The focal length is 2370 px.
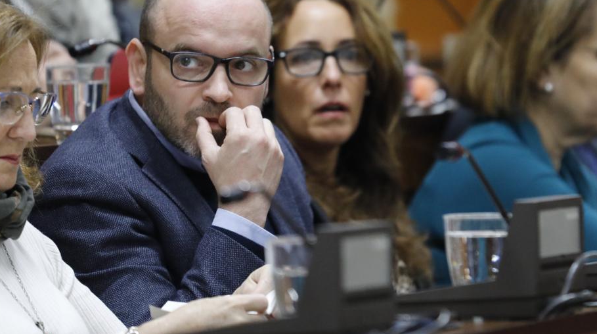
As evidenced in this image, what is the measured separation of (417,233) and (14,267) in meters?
2.74

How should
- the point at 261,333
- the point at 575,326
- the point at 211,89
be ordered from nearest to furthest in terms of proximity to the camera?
the point at 261,333 → the point at 575,326 → the point at 211,89

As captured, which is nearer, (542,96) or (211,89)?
(211,89)

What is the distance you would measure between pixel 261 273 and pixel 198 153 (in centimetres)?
78

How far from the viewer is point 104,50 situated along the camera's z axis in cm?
674

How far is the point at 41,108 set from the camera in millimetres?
3859

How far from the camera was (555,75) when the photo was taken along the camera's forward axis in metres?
6.82

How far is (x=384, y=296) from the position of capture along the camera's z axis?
9.43 ft

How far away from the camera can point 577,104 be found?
6.77 m

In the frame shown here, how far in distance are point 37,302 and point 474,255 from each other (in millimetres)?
1379

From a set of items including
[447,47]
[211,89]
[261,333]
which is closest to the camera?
[261,333]

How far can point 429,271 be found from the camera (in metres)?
6.16

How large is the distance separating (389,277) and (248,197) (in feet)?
4.93

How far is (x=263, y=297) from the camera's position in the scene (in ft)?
11.5

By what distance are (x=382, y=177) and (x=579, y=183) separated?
91 centimetres

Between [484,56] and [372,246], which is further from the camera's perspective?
[484,56]

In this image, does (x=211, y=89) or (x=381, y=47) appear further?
(x=381, y=47)

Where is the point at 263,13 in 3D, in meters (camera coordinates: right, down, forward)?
(-0.07, -0.32, 4.91)

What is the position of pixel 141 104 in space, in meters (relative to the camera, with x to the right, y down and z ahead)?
(-0.33, -0.13, 4.94)

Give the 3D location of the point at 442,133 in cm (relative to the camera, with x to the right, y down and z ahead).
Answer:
(45, -11, 743)

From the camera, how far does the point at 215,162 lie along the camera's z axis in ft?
14.5

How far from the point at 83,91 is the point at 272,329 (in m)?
2.61

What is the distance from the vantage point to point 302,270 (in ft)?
9.50
